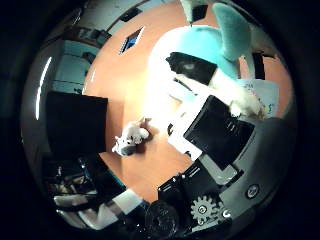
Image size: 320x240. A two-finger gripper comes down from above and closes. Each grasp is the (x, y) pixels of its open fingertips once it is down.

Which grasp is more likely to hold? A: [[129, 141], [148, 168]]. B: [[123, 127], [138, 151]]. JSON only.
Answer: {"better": "B", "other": "finger_hits_object"}

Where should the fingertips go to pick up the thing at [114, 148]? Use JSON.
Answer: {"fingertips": [[122, 130], [140, 150]]}

